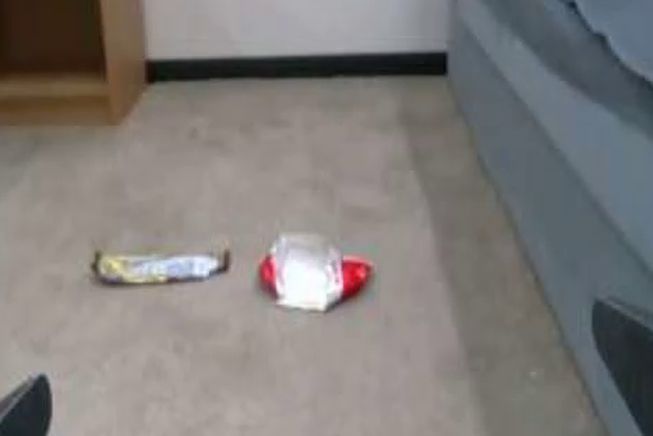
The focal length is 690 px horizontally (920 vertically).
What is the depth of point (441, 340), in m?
0.854
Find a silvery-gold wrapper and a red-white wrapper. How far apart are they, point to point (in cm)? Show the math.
Silvery-gold wrapper: at (159, 267), depth ≈ 101.8 cm
Red-white wrapper: at (313, 271), depth ≈ 93.9 cm
Difference in the image plane ≈ 22.3 cm
Depth difference = 101.8 − 93.9 = 7.9 cm
Total distance = √(difference in the image plane² + depth difference²) = √(22.3² + 7.9²) = 23.7 cm
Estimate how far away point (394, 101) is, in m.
1.656
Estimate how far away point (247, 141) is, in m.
1.464
